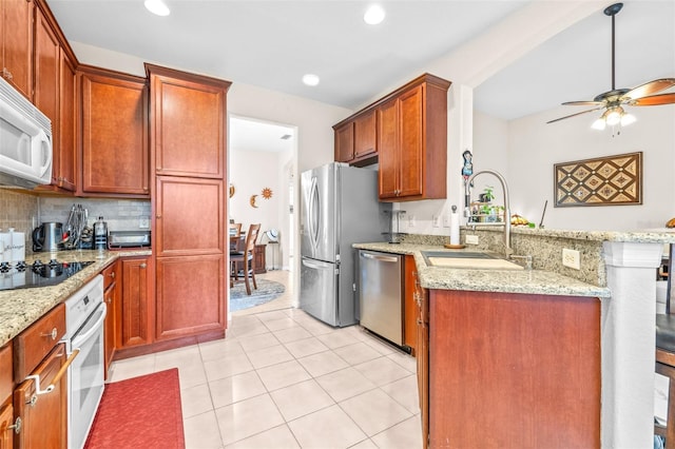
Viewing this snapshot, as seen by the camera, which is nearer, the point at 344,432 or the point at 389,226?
the point at 344,432

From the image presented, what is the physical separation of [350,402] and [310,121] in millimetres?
3290

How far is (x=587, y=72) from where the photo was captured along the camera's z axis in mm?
3264

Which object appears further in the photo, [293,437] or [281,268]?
[281,268]

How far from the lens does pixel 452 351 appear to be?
1130 mm

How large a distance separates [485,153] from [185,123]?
428cm

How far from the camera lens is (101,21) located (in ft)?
7.77

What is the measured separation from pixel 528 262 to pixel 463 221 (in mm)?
1252

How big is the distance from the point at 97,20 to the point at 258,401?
320 centimetres

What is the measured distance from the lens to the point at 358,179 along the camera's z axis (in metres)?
3.15

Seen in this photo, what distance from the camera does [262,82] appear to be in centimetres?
343

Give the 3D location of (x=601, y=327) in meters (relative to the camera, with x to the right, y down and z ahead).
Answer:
(0.92, 0.36, 1.00)

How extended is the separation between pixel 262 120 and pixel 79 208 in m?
2.02

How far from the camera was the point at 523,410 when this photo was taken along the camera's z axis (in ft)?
3.48

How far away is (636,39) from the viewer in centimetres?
270

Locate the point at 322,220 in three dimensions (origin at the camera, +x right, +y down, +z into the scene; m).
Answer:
(-0.17, -0.04, 3.21)

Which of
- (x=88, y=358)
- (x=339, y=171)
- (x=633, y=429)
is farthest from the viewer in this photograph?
(x=339, y=171)

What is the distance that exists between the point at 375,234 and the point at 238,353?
1.84 metres

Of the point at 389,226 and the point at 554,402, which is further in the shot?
the point at 389,226

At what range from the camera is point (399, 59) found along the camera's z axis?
296 centimetres

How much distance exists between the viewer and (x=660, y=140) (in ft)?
11.3

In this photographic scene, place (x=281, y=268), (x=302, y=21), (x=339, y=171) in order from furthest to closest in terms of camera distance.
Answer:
(x=281, y=268)
(x=339, y=171)
(x=302, y=21)

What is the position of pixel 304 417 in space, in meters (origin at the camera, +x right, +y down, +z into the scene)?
(-0.19, 1.13, 1.68)
